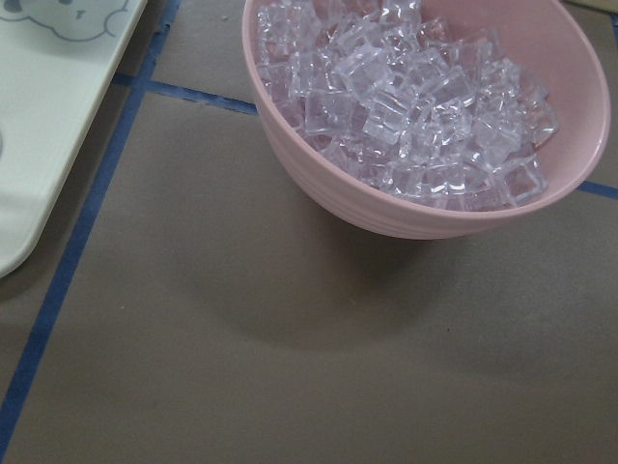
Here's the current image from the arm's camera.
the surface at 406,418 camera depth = 25.3 centimeters
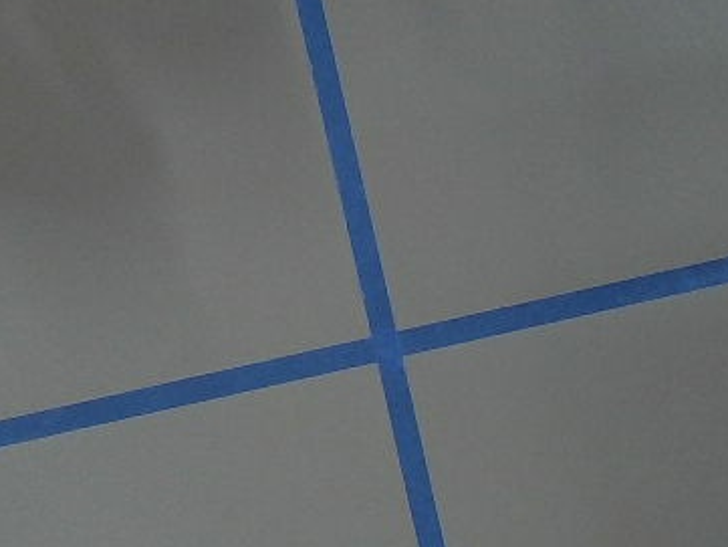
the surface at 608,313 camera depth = 35.9 centimeters
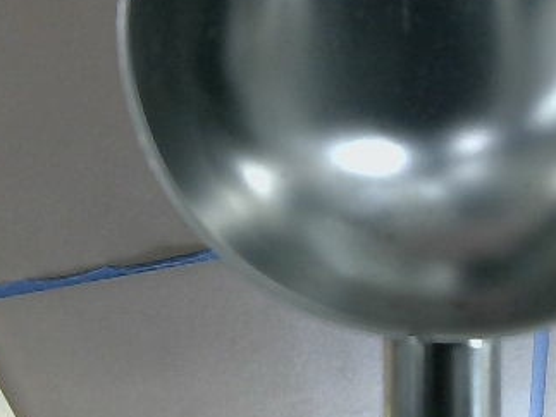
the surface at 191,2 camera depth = 13.8 centimeters
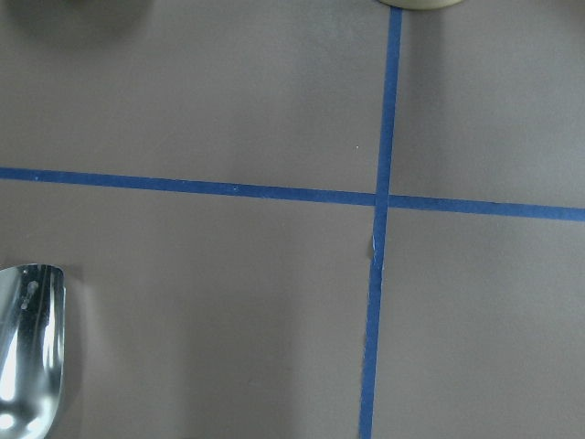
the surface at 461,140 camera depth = 33.5 centimeters
